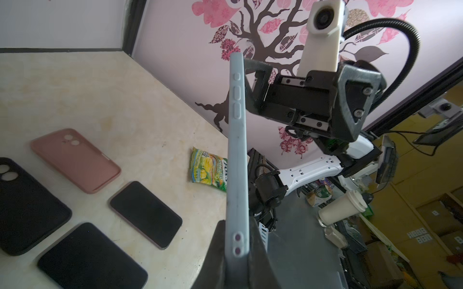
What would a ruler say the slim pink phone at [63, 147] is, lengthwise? 15.4 cm
